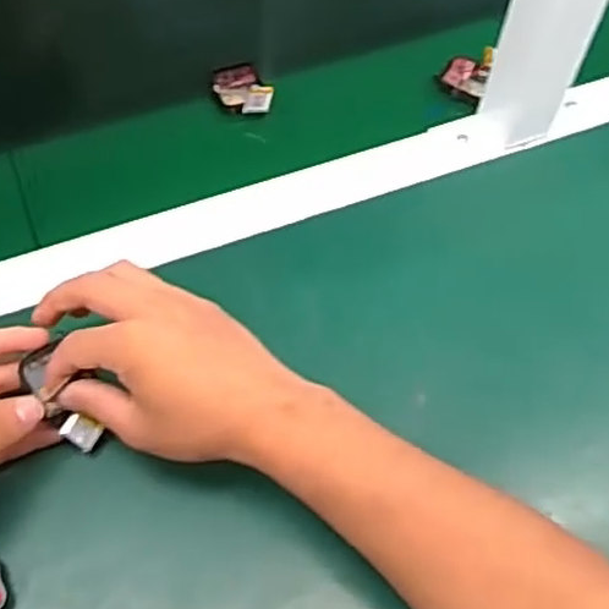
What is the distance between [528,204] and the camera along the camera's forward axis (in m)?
0.557

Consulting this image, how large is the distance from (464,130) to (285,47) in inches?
18.83

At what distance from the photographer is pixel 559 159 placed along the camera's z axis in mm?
570

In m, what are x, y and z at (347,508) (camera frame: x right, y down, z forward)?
(0.020, 0.094, 0.375)

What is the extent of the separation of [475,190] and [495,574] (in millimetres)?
274

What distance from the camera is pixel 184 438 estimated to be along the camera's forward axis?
38.5 cm

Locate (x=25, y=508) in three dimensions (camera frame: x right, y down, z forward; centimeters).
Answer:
(-15.3, 11.1, 43.1)

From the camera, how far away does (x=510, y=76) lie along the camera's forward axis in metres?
0.539

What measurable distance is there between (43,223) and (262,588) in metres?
0.283

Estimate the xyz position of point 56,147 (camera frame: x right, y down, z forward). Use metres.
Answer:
(-0.179, -0.113, 0.560)

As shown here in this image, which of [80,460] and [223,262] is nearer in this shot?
[80,460]

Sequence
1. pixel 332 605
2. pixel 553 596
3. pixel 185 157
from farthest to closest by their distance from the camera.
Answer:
pixel 185 157, pixel 332 605, pixel 553 596

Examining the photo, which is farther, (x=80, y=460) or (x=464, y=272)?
(x=464, y=272)

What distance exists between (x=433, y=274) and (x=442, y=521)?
197 millimetres

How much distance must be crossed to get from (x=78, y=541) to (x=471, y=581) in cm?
20.4

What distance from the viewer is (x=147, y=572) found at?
417mm

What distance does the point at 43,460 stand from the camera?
0.440m

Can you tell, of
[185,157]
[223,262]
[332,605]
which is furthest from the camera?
[185,157]

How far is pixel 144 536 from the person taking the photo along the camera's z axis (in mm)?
425

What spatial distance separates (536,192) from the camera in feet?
1.840

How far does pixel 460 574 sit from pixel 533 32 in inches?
13.03

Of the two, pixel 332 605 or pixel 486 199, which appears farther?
pixel 486 199

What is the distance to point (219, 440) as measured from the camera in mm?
384
